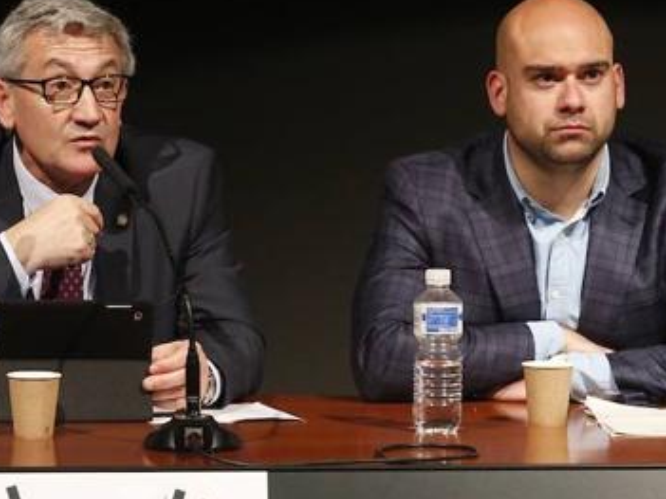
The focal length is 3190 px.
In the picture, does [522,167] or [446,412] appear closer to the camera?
[446,412]

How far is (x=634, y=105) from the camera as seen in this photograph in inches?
382

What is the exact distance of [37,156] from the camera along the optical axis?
627 centimetres

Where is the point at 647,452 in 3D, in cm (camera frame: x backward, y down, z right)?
(-453, 29, 45)

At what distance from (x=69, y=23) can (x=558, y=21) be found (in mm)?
1013

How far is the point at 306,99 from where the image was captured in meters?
9.86

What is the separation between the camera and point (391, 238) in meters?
6.48

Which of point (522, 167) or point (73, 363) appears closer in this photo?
point (73, 363)

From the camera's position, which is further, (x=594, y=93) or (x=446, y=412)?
(x=594, y=93)

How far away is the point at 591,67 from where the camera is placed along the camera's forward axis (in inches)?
251

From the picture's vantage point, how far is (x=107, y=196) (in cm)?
643

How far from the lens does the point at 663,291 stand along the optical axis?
6482 millimetres

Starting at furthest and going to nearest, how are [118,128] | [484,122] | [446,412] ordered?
[484,122]
[118,128]
[446,412]

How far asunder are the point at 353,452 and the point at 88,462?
17.0 inches

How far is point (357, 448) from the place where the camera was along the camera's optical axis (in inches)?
186

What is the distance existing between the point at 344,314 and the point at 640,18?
4.46ft

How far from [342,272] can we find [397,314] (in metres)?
3.90

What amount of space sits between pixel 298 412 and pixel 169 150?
1067 mm

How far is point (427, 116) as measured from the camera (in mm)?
9806

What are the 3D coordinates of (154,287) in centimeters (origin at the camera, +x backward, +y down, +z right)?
(-633, 8, -35)

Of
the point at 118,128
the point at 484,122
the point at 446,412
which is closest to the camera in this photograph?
the point at 446,412

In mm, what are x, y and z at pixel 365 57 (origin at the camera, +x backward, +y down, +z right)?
(-9782, -588, 99)

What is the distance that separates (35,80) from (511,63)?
103 cm
